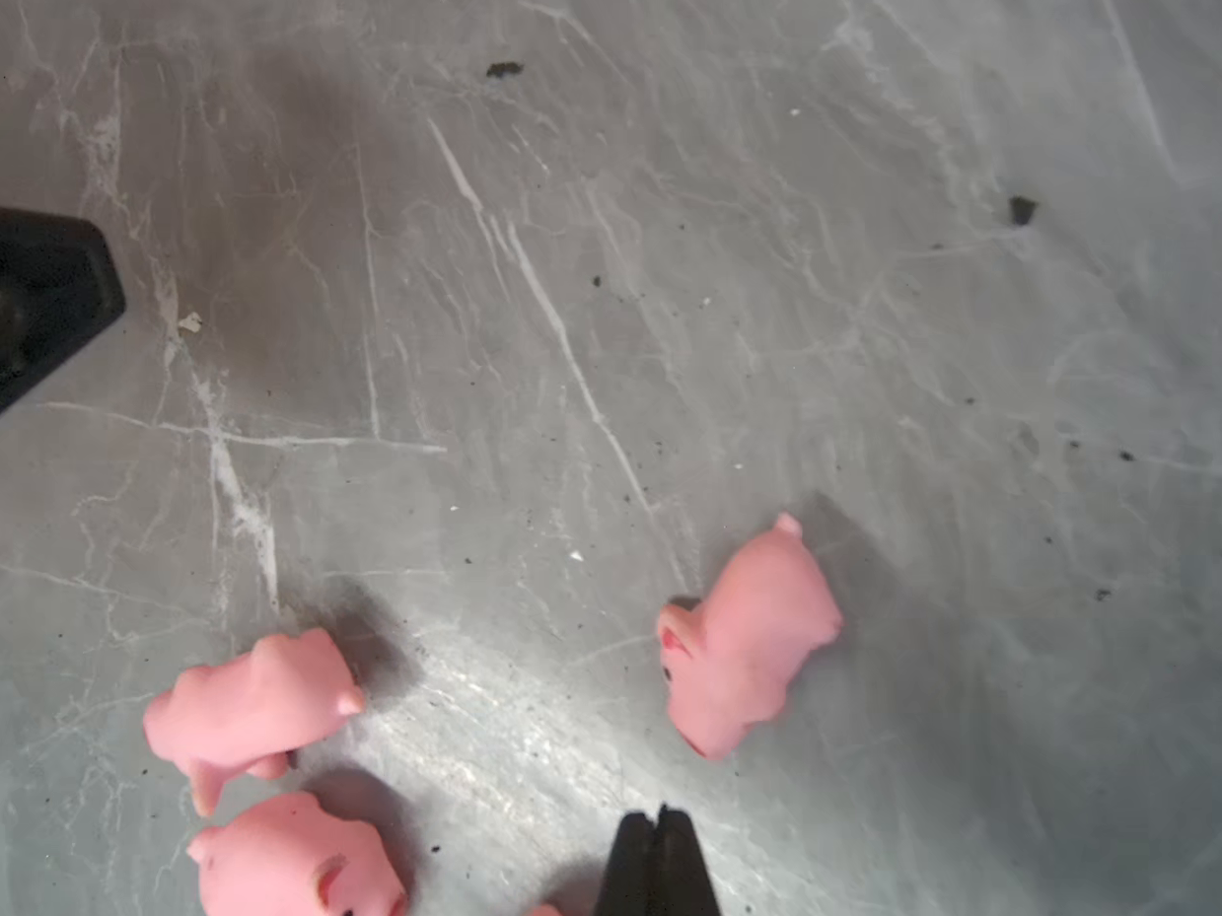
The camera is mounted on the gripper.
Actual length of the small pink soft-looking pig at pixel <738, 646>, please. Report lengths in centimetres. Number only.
4
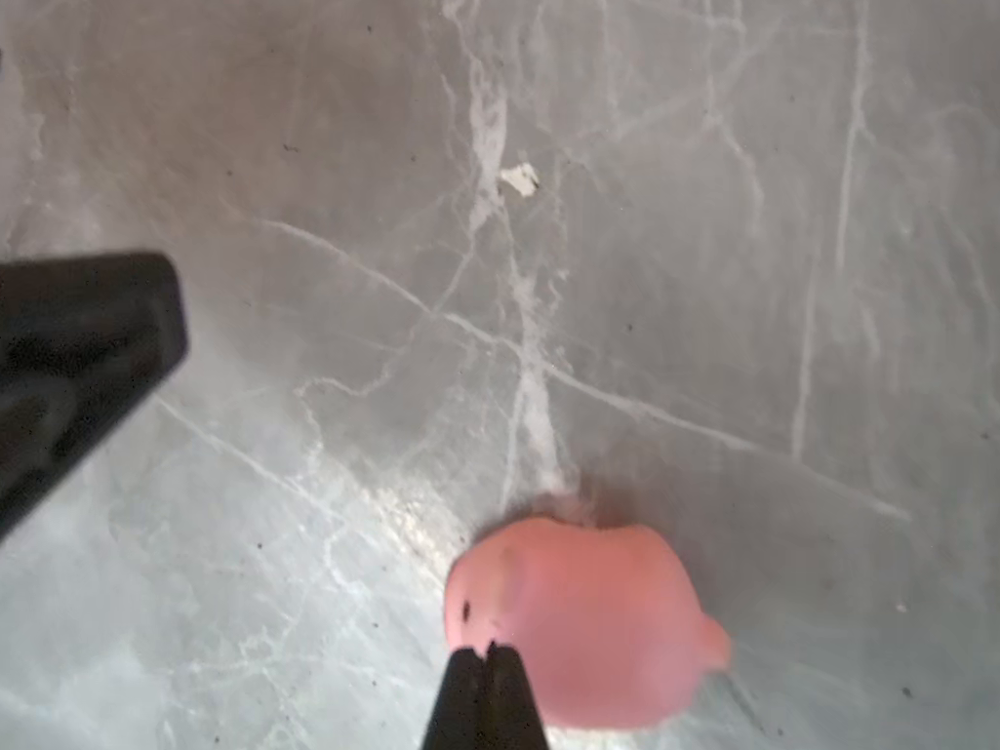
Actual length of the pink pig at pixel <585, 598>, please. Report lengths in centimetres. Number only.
5
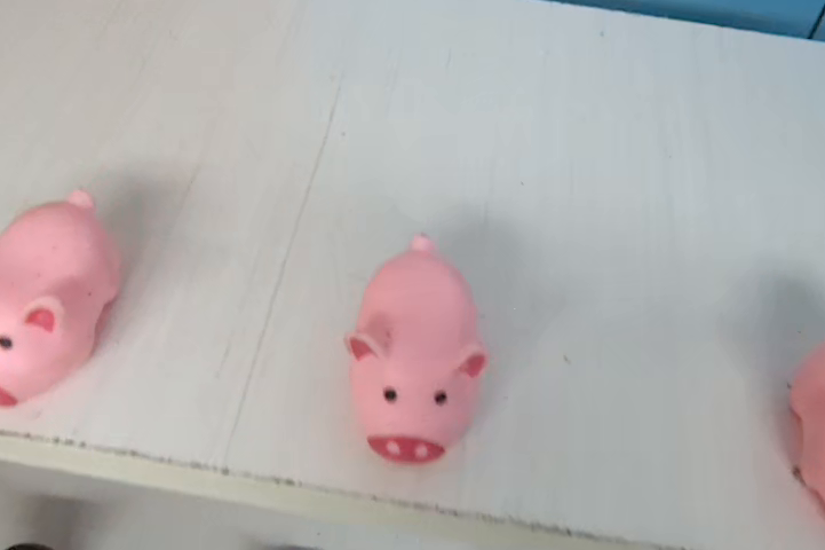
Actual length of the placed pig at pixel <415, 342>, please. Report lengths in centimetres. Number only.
4
